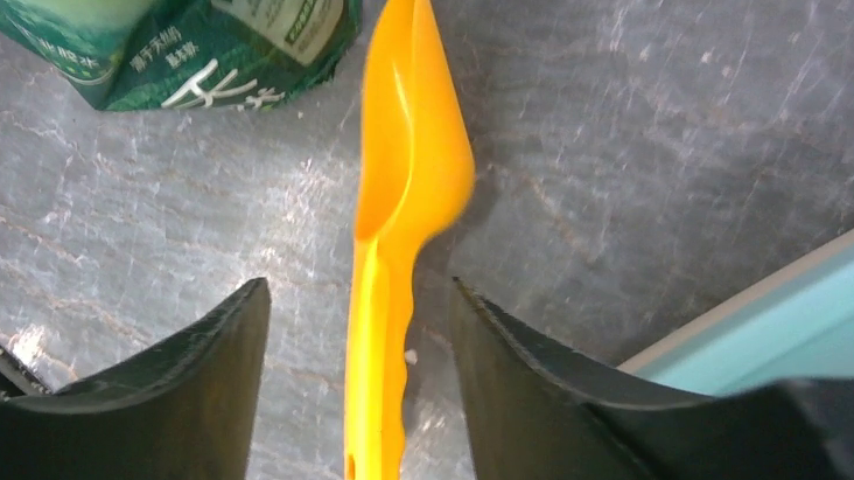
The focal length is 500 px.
Q: Measure how far the scoop handle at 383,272 is from the gripper's fingertips. Reply in plain English.
A: Distance is 6.1 cm.
Q: How far must the end effector move forward until its tips are level with the orange plastic scoop? Reply in plain English.
A: 6.0 cm in the pointing direction.
Q: Is my end effector aligned on the orange plastic scoop inside 1 cm? (Y/N)
A: N
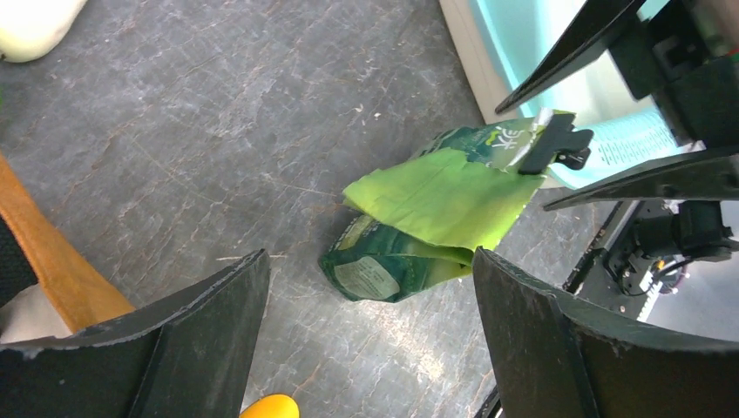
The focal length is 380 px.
Q: Measure how far the black clip at 560,145 is from the gripper's fingertips. Reply in plain English.
A: Distance is 23.5 cm.
Q: How far must the end effector move forward until its tips are level with the white radish-like toy? Reply in plain English.
A: 25.3 cm in the pointing direction.
